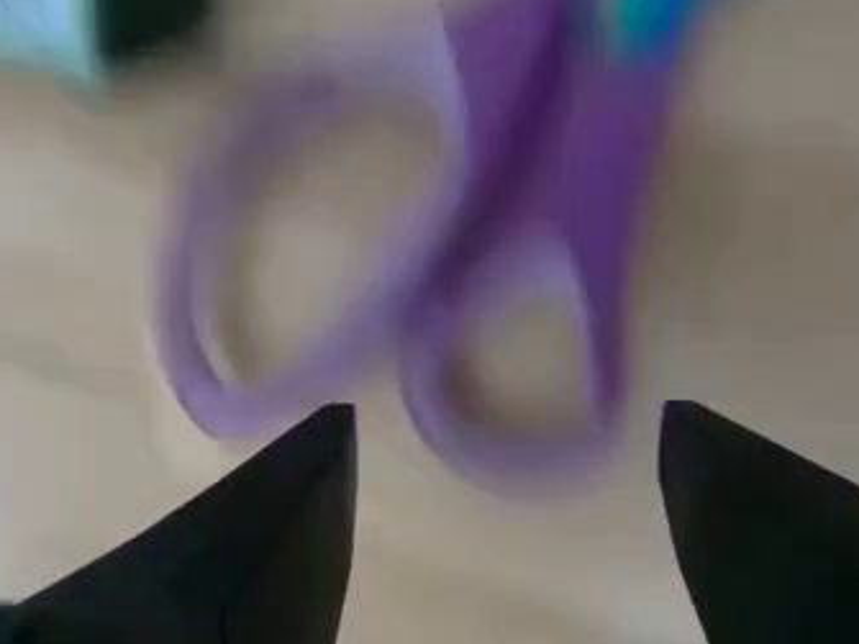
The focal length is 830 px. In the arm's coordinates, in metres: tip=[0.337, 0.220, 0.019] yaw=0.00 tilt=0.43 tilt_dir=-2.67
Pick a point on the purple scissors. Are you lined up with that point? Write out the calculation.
Purple scissors: at (450, 234)
Going straight down, the gripper lands at: (552, 340)
Error right in the image: about -0.014 m
Error up in the image: about 0.019 m
Image right, in the arm's axes = (cos(yaw), sin(yaw)) = (cos(0.00), sin(0.00)) = (1.000, 0.000)
Image up, in the arm's axes = (-sin(yaw), cos(yaw)) = (0.000, 1.000)
Move = error right * image right + error up * image up = -0.014 * (1.000, 0.000) + 0.019 * (0.000, 1.000) = (-0.014, 0.019) m
Goal = tip + move = (0.337, 0.220) + (-0.014, 0.019) = (0.323, 0.239) m
Length of the move = sqrt((-0.014)^2 + 0.019^2) = 0.024 m
Lined up (within 0.02 m)? 0.024 >= 0.02, so no
